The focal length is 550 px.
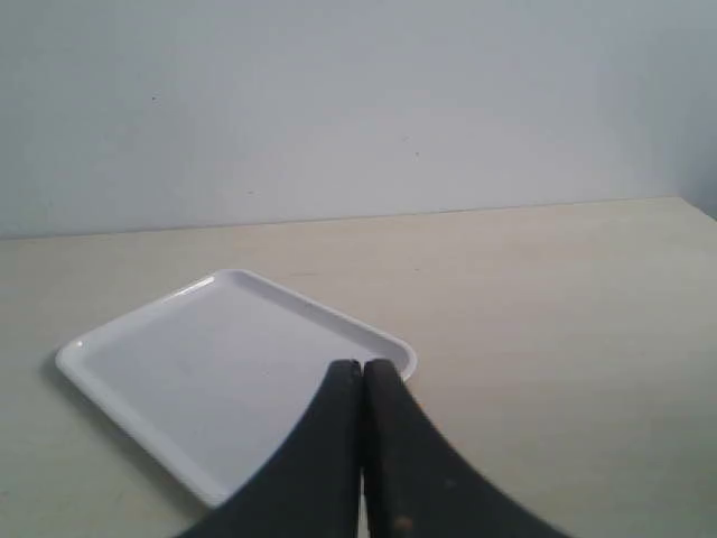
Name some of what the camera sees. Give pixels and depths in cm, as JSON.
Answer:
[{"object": "tray", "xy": [203, 359], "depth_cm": 46.7}]

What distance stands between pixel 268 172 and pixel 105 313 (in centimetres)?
25.0

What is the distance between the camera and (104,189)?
26.73 inches

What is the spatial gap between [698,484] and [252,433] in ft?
0.941

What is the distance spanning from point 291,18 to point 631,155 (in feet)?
1.483

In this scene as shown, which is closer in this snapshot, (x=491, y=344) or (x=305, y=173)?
(x=491, y=344)

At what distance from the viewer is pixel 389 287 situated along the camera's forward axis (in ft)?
1.835

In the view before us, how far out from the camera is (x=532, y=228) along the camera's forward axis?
67.5 cm

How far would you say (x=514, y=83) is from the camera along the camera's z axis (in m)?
0.648

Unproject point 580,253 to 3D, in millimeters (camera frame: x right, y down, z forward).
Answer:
(245, 7, 609)

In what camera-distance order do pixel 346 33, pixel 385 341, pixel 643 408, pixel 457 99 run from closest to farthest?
pixel 643 408
pixel 385 341
pixel 346 33
pixel 457 99

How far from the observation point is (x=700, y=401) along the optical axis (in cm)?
40.2

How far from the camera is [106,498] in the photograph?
34.9 cm

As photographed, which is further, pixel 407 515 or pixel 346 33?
pixel 346 33

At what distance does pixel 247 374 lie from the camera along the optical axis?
446 mm

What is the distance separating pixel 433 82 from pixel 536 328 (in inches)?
12.23

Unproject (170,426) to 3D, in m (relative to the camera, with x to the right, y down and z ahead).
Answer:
(-0.134, 0.129, 0.400)

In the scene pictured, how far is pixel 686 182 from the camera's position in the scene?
2.411 ft
